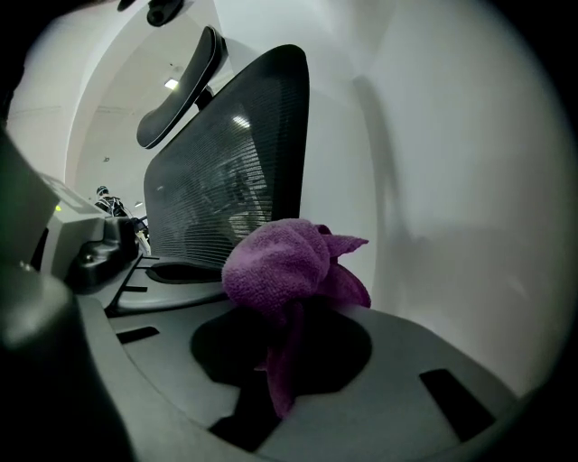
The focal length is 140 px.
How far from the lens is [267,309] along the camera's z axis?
0.063 metres

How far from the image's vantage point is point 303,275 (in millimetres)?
76

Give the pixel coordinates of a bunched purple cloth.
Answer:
(284, 263)

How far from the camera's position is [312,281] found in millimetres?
77

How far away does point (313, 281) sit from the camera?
0.077 meters
